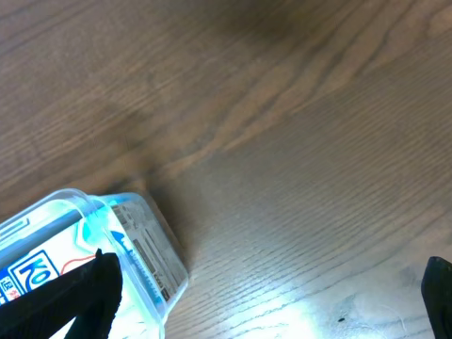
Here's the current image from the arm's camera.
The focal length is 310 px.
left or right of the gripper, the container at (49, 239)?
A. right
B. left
B. left

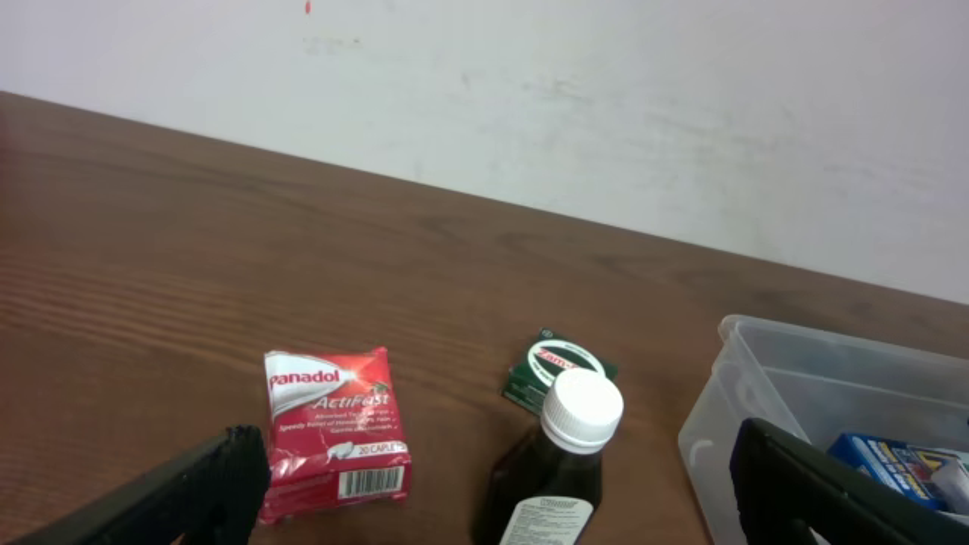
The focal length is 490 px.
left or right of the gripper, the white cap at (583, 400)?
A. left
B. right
B. right

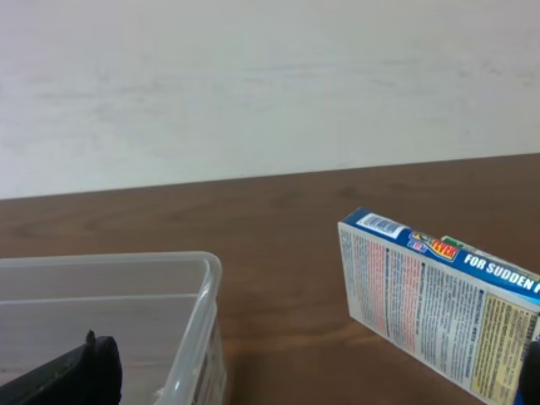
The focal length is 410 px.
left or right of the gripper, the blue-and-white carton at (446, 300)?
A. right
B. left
A. right

